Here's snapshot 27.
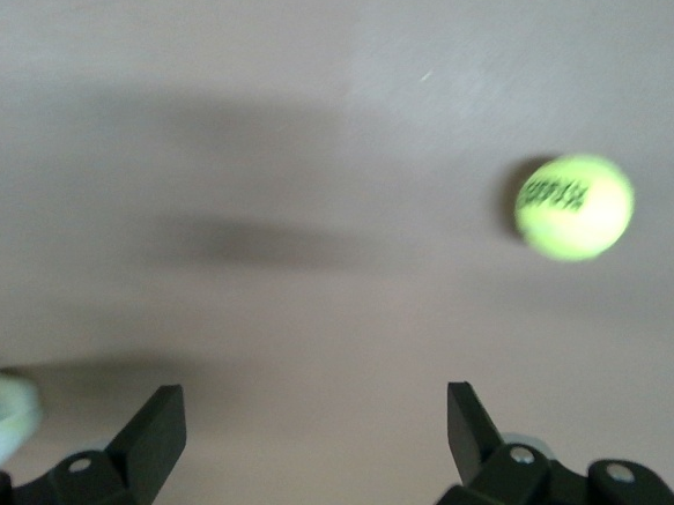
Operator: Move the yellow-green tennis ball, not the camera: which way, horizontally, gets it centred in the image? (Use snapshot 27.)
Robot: left
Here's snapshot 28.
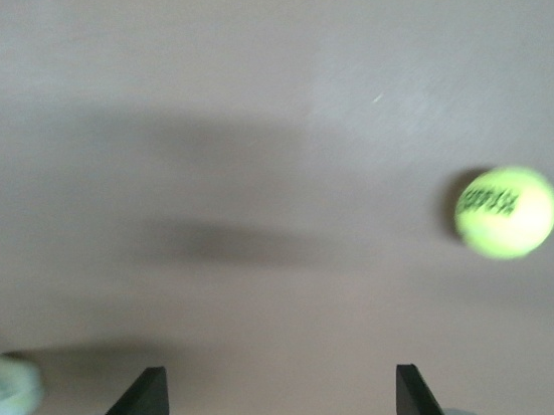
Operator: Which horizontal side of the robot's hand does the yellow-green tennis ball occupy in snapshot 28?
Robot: right
